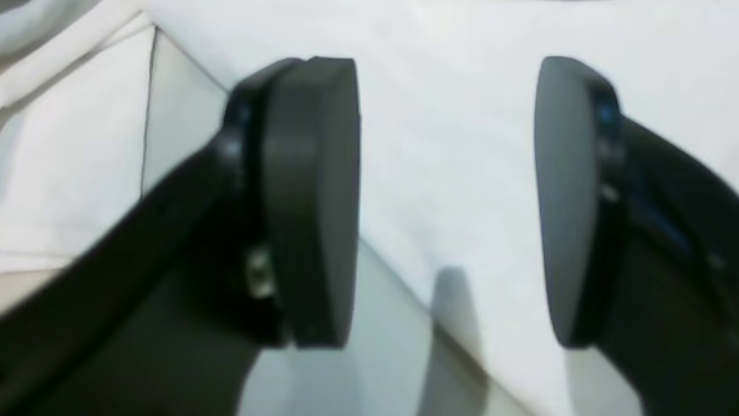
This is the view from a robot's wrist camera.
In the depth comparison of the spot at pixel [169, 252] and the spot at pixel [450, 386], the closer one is the spot at pixel [169, 252].
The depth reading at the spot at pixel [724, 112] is twenty centimetres.
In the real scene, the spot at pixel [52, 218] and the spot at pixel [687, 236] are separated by twenty-seven centimetres, point to point.
